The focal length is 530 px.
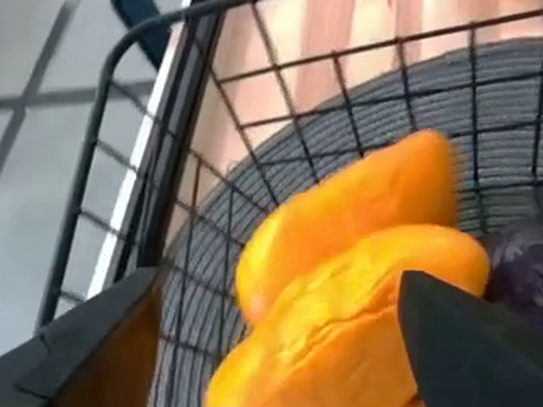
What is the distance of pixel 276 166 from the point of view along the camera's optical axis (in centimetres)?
30.8

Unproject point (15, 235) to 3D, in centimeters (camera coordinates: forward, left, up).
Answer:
(154.0, 77.4, -9.8)

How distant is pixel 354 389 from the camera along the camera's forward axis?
0.170 metres

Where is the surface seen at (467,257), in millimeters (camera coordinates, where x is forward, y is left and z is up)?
(171, -62, -17)

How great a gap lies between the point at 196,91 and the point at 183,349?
0.583ft

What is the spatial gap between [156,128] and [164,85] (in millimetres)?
34

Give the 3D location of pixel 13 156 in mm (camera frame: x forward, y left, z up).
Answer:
(1728, 874, 159)

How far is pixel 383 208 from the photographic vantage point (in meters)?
0.205

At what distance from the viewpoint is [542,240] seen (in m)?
0.179

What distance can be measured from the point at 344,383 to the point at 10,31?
238.1 centimetres

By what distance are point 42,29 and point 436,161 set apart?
2181mm

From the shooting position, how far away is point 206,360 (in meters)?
0.263

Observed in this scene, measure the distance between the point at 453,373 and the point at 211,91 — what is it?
30.2 cm

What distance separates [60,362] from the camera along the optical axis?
0.211 feet

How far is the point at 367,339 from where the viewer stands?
6.55 inches

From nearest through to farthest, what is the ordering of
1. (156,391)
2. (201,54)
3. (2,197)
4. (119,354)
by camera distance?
(119,354) < (156,391) < (201,54) < (2,197)

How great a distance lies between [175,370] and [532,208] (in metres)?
0.189

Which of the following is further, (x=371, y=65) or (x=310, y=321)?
(x=371, y=65)

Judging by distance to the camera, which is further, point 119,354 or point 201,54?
point 201,54

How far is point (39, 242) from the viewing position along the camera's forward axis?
149.4 cm

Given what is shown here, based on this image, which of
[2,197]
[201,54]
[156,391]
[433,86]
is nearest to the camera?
[156,391]

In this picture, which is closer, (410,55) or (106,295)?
(106,295)

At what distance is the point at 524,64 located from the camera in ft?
0.947
